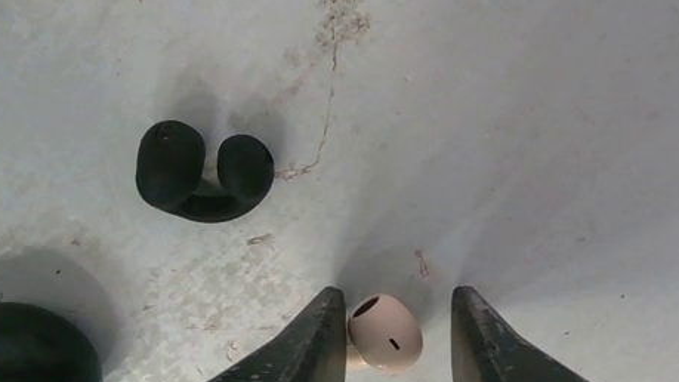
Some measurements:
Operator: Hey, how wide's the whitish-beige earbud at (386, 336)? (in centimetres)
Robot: 1.6 cm
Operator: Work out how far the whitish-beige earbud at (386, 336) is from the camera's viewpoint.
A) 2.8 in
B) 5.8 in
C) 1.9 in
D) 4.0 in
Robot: B
